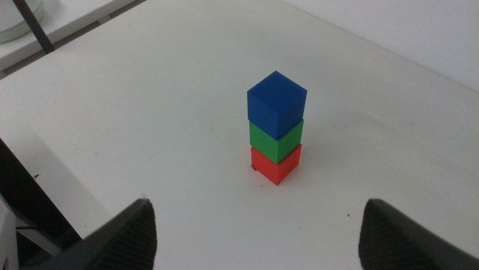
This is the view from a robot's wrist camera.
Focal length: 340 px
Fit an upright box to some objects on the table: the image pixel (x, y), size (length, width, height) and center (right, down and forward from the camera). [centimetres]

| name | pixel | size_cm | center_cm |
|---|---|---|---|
| red cube | [275, 173] | [6.7, 3.3, 5.1] | [4.9, 4.5, 47.3] |

